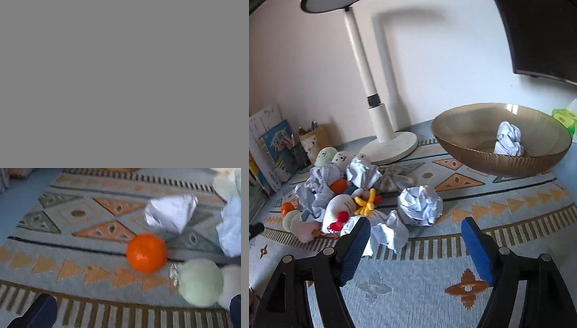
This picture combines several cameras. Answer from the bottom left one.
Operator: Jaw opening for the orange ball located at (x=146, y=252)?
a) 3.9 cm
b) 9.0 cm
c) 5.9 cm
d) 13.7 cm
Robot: a)
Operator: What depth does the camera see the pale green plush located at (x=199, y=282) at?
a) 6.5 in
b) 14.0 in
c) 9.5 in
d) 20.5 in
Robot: a)
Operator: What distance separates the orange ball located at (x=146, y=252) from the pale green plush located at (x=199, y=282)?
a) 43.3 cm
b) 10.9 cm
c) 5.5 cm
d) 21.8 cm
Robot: c)
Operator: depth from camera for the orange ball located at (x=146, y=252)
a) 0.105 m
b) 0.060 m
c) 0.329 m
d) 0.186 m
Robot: d)
